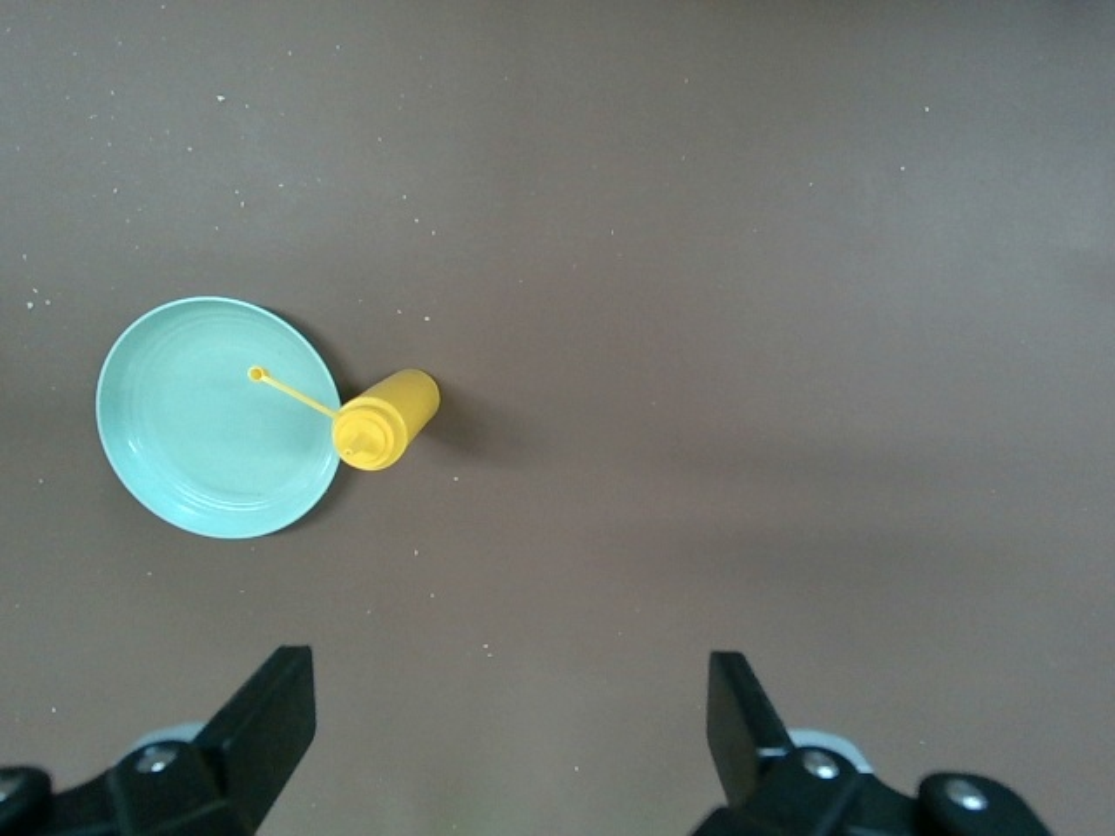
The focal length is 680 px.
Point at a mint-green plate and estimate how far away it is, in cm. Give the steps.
Pixel: (222, 453)
Endpoints: (217, 298), (217, 537)
Size in pixels = 537 − 298 = 239 px
Actual size ≈ 19.7 cm
Distance = focal length × actual size ÷ size in pixels = 680 × 19.7 ÷ 239 = 56.1 cm
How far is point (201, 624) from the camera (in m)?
0.602
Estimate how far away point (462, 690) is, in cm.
61.5
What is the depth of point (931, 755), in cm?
63.0
